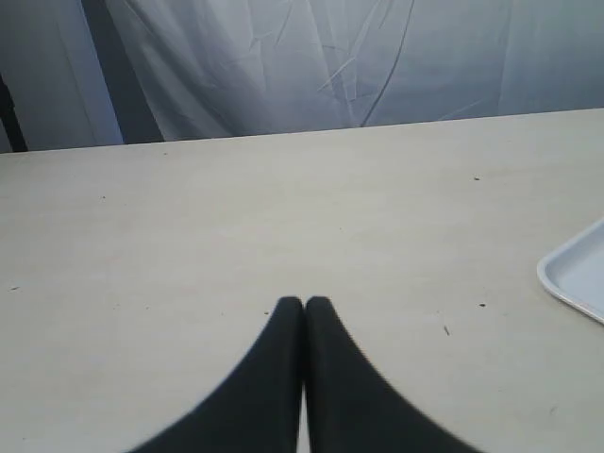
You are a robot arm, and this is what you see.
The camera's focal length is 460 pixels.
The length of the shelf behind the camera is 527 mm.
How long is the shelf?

The shelf is 527 mm long.

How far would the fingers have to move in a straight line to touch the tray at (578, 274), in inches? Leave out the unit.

14.1

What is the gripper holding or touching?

The gripper doesn't appear to be holding anything.

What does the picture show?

A pale, mostly bare tabletop with a few small dark marks, part of a white tray-like object at the right edge, a greyish sheet-like backdrop behind, and a dark gripper part at the bottom.

